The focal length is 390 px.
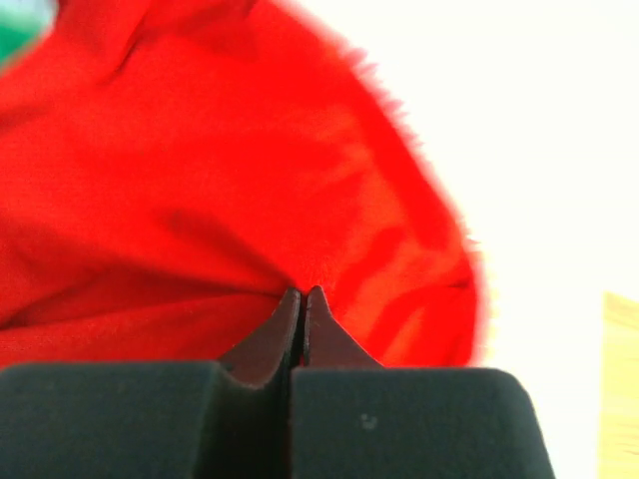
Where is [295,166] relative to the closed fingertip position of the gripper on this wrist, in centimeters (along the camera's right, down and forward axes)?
(-0.7, -5.6, 3.8)

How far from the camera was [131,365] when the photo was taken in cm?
3.4

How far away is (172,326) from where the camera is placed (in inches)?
6.48

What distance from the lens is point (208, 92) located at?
0.598 feet

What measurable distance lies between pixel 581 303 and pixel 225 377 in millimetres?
413

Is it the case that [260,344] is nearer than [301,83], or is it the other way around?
[260,344]

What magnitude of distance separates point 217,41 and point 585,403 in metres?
0.41

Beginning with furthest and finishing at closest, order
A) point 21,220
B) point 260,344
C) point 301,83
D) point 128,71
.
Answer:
1. point 301,83
2. point 128,71
3. point 21,220
4. point 260,344

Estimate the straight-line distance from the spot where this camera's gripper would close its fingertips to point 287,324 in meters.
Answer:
0.05

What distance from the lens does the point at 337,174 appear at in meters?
0.19

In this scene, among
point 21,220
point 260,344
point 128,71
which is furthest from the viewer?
point 128,71

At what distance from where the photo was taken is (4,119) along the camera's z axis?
0.15m

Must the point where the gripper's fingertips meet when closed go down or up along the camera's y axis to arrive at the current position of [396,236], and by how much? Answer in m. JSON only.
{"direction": "up", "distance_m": 0.023}

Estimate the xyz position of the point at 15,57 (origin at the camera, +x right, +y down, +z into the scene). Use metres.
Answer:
(-0.125, -0.076, 0.158)

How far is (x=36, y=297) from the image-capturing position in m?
0.16

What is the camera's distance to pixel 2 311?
0.497 feet

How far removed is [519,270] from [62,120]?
336 millimetres

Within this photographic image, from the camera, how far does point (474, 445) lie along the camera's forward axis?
0.097ft

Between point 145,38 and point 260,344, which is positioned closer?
point 260,344

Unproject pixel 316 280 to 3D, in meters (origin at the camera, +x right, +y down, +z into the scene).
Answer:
(-0.003, 0.016, 0.176)

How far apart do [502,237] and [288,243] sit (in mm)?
227

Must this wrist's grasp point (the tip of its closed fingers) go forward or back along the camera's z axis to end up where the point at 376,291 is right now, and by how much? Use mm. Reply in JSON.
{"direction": "forward", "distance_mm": 42}

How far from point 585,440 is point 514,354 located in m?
0.12

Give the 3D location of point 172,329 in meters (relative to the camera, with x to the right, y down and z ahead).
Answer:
(-0.063, 0.036, 0.165)

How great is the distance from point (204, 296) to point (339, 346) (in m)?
0.10

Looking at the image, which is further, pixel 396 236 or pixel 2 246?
pixel 396 236

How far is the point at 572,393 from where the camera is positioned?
34.3cm
